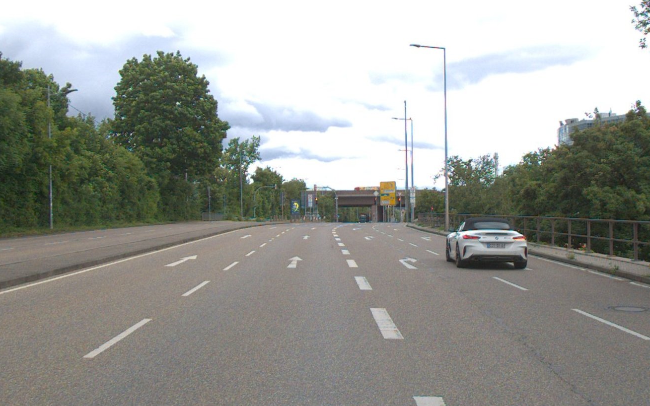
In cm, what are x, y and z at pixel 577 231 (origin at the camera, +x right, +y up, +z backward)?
(973, -103, -3062)

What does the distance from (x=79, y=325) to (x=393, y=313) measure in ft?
14.7

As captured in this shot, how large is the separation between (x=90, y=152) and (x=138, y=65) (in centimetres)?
2248

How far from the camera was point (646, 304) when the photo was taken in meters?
13.2

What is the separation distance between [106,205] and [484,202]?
27710 millimetres

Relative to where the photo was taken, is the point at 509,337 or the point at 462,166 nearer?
the point at 509,337

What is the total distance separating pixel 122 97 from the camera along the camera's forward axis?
7969 centimetres

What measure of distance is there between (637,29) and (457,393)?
41.9 ft

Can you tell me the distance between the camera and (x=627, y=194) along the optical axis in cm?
2895

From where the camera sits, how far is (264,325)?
1079 cm

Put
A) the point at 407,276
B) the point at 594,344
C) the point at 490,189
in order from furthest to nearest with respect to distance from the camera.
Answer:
1. the point at 490,189
2. the point at 407,276
3. the point at 594,344

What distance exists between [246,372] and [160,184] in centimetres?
6976

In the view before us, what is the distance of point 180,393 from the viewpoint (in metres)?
6.81

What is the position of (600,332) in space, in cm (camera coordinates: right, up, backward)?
(353, -159, -1017)

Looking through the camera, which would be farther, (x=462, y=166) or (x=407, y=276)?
(x=462, y=166)

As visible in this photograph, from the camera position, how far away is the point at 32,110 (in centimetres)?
4466

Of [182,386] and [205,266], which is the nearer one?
[182,386]

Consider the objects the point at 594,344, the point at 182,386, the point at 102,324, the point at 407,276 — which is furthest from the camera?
the point at 407,276

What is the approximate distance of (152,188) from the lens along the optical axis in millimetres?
70812

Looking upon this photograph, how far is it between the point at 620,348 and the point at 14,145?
109 feet

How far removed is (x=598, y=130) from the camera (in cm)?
3066

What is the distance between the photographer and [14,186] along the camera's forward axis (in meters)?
42.4

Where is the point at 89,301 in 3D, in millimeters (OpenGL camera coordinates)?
(-3936, -1561, -13545)
